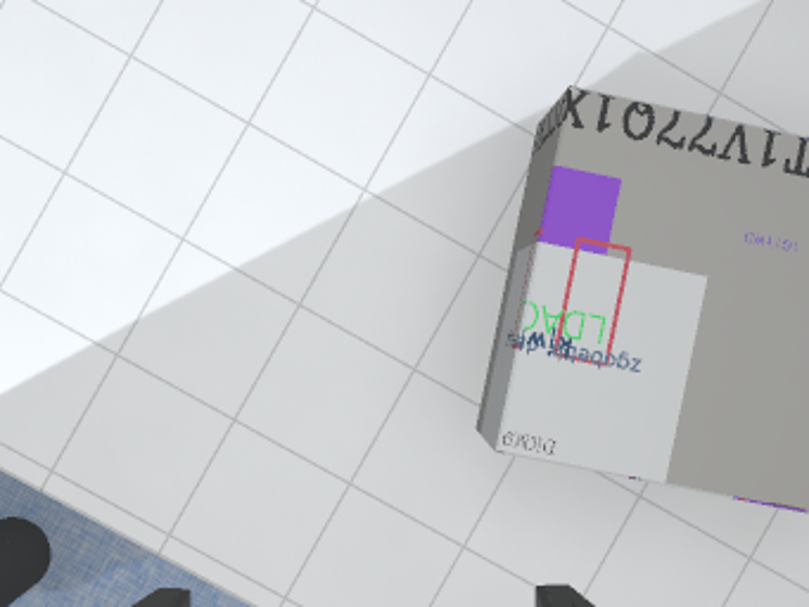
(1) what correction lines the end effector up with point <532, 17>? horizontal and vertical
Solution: Right 4.8 cm; up 13.1 cm.
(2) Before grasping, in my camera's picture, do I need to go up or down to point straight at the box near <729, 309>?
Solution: Up.
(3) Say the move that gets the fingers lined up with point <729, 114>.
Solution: Right 11.2 cm; up 10.1 cm.
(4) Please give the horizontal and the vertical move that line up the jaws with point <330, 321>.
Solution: Left 1.6 cm; up 3.6 cm.
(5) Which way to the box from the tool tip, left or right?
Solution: Right.
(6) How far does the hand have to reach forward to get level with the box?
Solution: 6.8 cm.
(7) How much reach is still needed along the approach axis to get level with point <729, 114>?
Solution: 11.9 cm.
